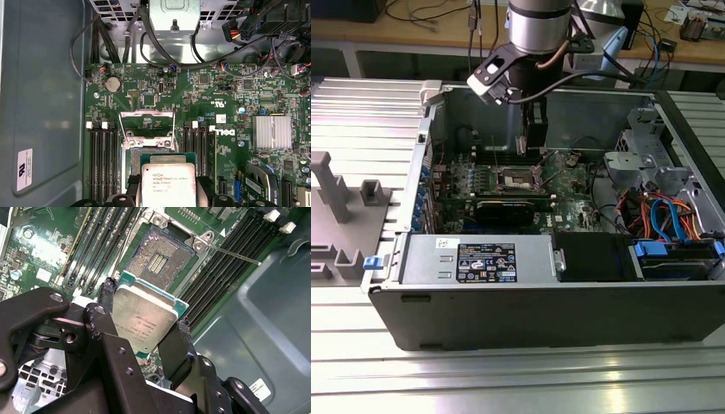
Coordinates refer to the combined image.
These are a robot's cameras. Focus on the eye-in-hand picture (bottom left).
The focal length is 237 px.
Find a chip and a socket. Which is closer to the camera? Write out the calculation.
Chip: pixel (144, 323), depth ≈ 15.8 cm
Socket: pixel (162, 255), depth ≈ 23.2 cm
Compare the depths: 15.8 < 23.2
Closer: chip
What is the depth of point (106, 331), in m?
0.100
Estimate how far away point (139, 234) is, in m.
0.220
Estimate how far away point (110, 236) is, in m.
0.221
